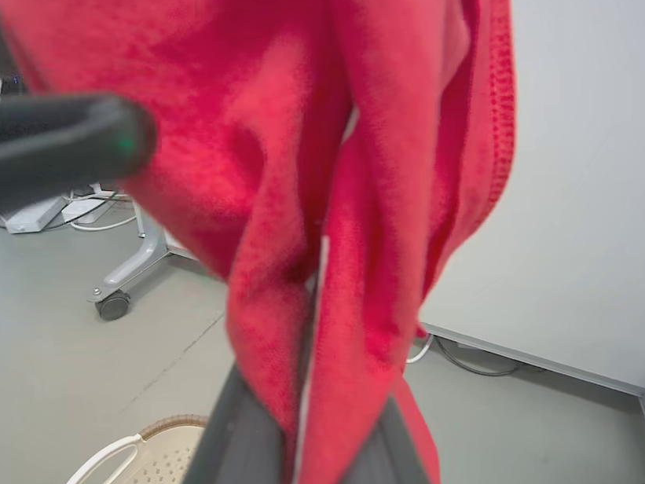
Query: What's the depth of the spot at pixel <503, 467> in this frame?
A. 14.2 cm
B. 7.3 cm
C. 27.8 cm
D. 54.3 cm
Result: D.
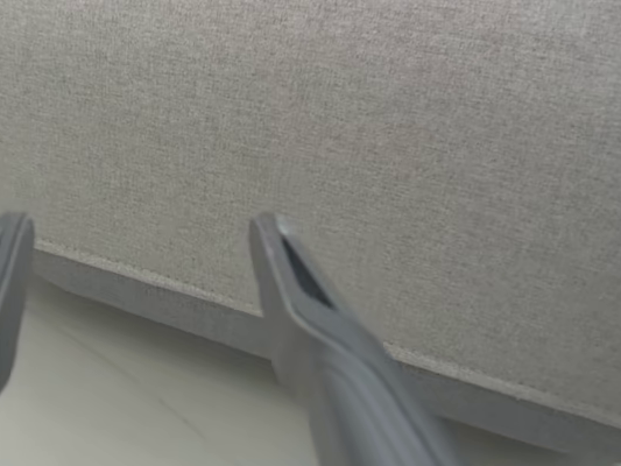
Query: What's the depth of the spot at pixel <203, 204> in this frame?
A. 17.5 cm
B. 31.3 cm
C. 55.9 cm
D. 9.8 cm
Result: B.
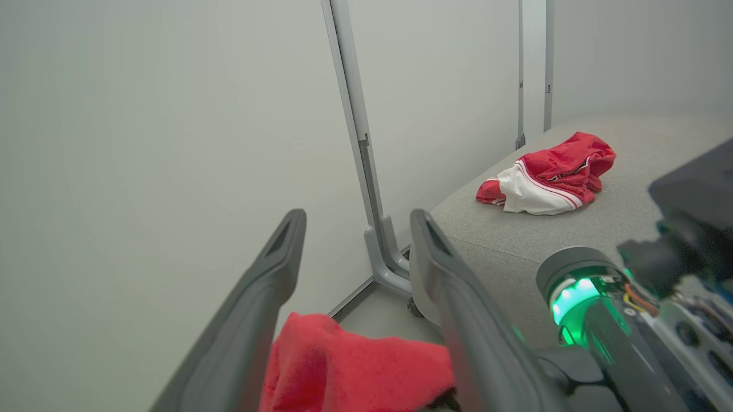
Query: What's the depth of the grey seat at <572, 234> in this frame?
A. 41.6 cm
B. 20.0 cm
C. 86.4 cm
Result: A.
